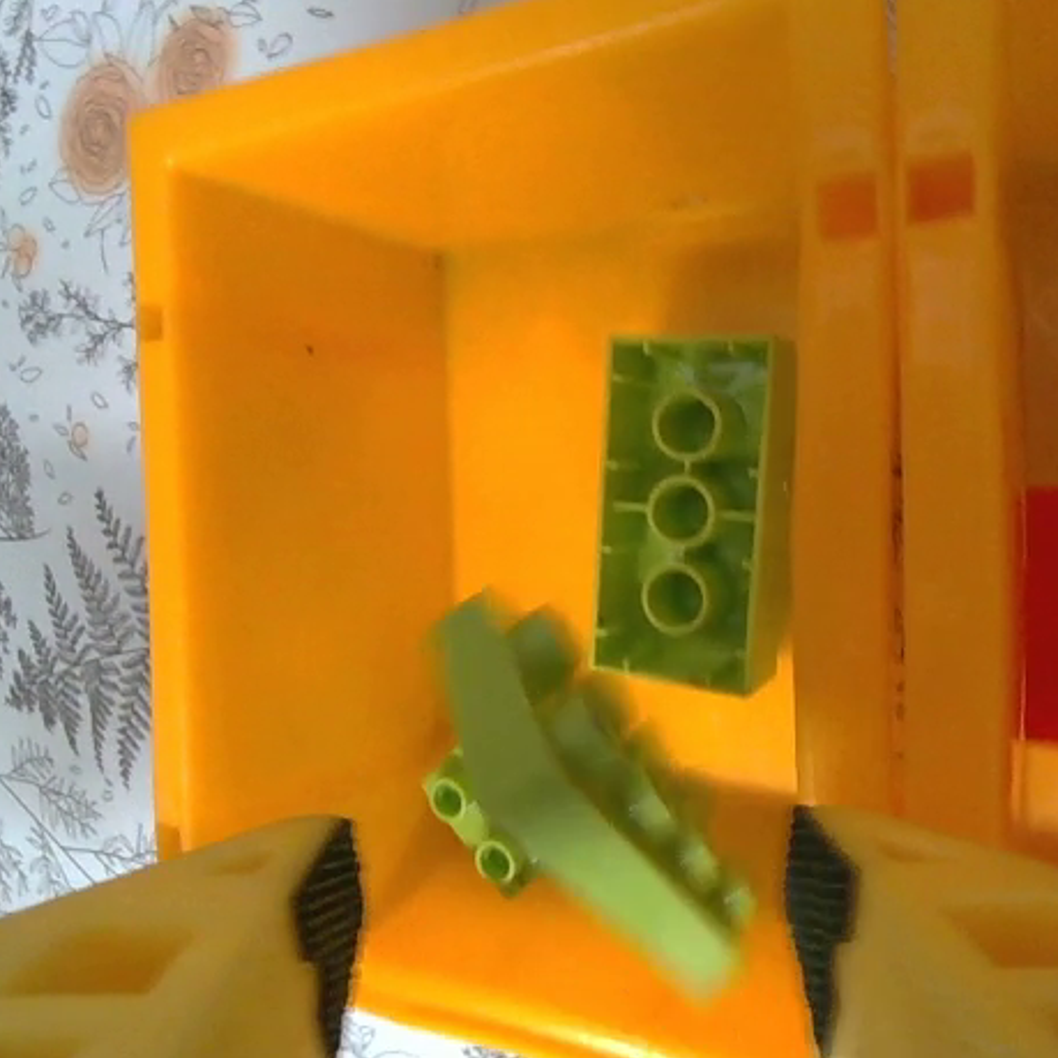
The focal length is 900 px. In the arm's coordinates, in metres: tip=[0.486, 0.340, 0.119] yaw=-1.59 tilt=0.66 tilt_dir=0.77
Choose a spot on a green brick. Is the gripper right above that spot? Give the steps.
Green brick: at (692, 512)
Going straight down, the gripper lands at: (802, 691)
Gap right in the image ≈ -0.015 m
Gap up in the image ≈ 0.035 m
Image right, in the arm's axes = (cos(yaw), sin(yaw)) = (cos(-1.59), sin(-1.59)) = (-0.019, -1.000)
Image up, in the arm's axes = (-sin(yaw), cos(yaw)) = (1.000, -0.019)
Move = gap right · image right + gap up · image up = -0.015 · (-0.019, -1.000) + 0.035 · (1.000, -0.019) = (0.035, 0.014) m
Goal = tip + move = (0.486, 0.340) + (0.035, 0.014) = (0.521, 0.354) m
Length of the move = √(0.035² + 0.014²) = 0.038 m
Lined up (within 0.02 m)? 0.038 ≥ 0.02, so no
